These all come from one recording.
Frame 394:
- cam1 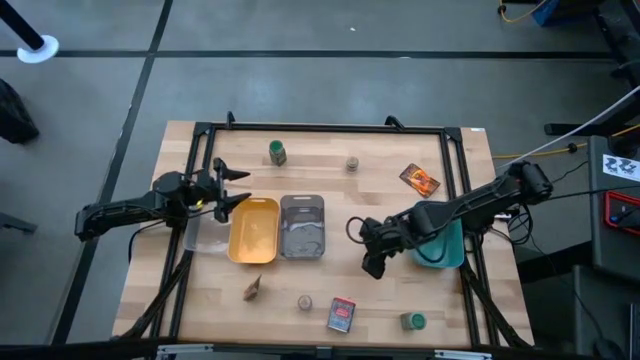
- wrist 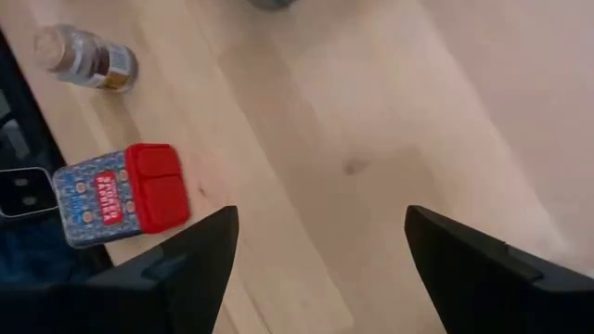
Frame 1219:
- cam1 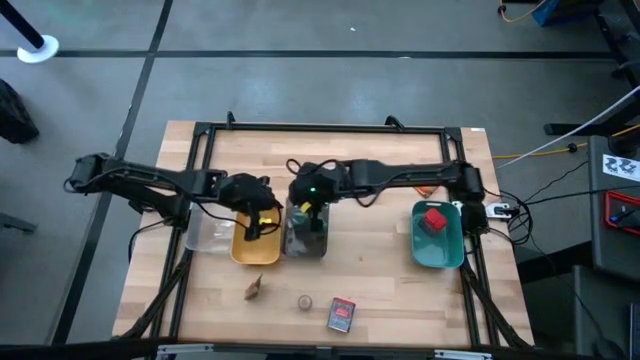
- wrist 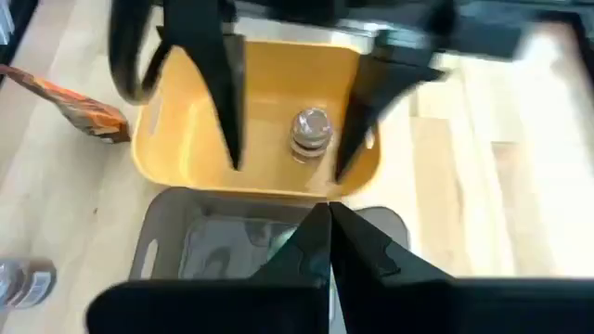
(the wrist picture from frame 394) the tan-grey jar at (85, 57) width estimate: 4.1 centimeters
